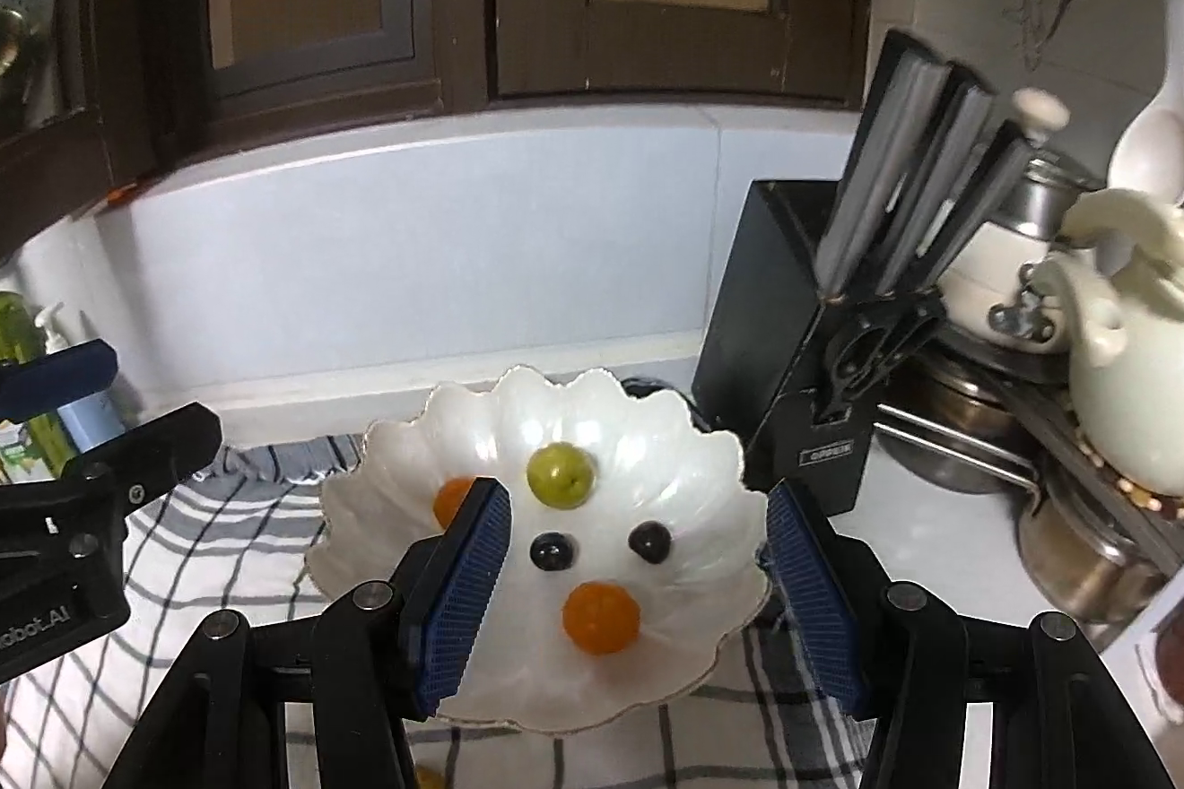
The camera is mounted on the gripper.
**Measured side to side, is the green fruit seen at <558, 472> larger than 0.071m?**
no

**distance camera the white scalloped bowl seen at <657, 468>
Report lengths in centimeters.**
39.8cm

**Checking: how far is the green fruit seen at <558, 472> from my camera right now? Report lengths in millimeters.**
371mm

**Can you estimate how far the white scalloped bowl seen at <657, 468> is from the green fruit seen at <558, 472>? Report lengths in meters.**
0.074m

